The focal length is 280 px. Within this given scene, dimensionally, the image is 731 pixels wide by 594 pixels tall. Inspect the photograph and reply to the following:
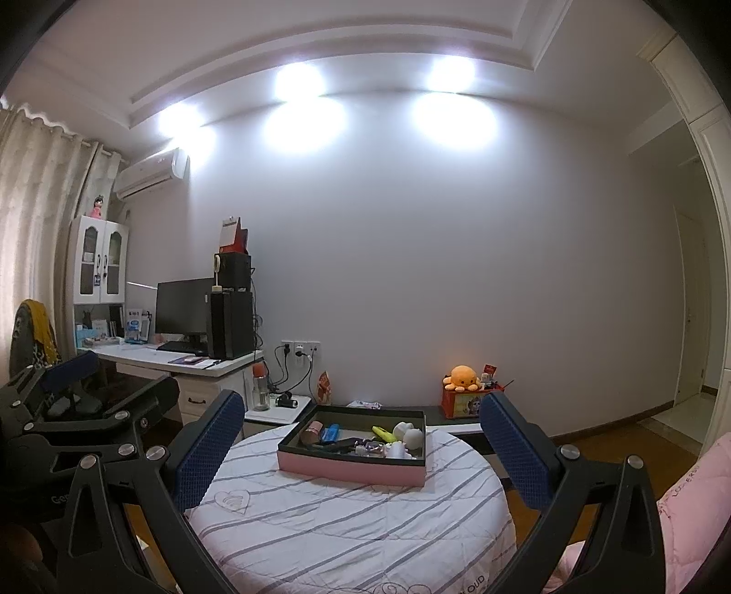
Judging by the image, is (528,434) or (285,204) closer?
(528,434)

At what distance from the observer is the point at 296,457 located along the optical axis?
0.464 meters

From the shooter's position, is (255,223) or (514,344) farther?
(255,223)

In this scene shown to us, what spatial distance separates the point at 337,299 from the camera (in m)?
1.620

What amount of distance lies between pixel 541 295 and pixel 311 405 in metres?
1.570

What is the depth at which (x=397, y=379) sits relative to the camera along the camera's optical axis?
160.2cm

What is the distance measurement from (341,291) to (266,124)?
4.547ft

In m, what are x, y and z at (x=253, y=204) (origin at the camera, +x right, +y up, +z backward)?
(-0.696, 0.715, -1.658)

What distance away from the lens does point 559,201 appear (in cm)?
145.8

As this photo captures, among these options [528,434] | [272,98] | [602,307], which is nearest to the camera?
[528,434]

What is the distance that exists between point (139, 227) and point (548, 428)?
3.552 metres

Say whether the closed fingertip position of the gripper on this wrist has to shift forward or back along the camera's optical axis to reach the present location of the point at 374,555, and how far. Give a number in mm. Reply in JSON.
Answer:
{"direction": "forward", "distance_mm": 129}

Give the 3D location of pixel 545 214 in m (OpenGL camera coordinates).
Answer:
(1.219, 0.651, -1.476)

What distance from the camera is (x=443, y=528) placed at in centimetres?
29.9

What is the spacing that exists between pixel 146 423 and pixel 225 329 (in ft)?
4.581

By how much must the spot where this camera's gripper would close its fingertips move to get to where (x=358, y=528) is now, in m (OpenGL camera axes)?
(-0.003, -0.269, -0.185)

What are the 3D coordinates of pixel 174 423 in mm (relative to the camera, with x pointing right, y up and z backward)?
(-1520, -901, -1812)

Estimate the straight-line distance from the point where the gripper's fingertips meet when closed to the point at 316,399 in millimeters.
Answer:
1617

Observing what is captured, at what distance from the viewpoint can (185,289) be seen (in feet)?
5.120

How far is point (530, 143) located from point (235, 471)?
2324 mm

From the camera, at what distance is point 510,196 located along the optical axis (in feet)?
4.916

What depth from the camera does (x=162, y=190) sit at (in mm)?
1749

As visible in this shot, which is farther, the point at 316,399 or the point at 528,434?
the point at 316,399

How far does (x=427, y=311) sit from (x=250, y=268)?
1062 mm

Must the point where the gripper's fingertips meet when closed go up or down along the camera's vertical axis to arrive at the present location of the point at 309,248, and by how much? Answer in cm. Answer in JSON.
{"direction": "up", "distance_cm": 42.1}

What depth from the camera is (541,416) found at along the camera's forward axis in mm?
1518

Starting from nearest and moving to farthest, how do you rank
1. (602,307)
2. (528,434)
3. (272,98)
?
(528,434)
(602,307)
(272,98)
